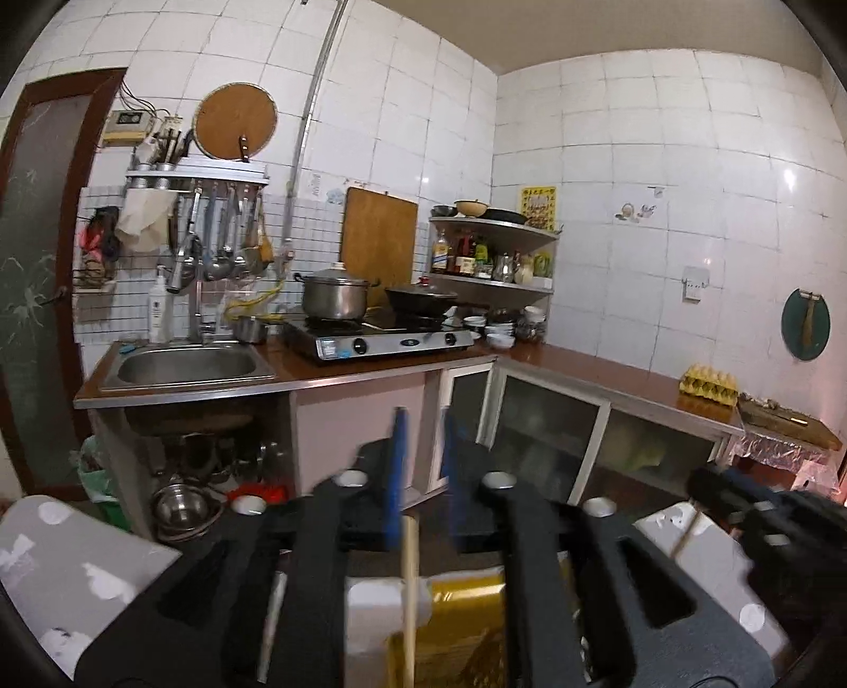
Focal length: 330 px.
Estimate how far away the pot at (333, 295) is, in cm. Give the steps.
Real size ≈ 22.7 cm
Edge pixels: (303, 290), (367, 292)
Size in pixels = √((367 − 303)² + (292 − 290)²) = 64 px
Depth = focal length × real size ÷ size in pixels = 330 × 22.7 ÷ 64 = 117.0 cm
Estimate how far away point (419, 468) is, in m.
1.346
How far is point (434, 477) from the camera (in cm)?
134.5
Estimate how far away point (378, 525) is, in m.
0.065
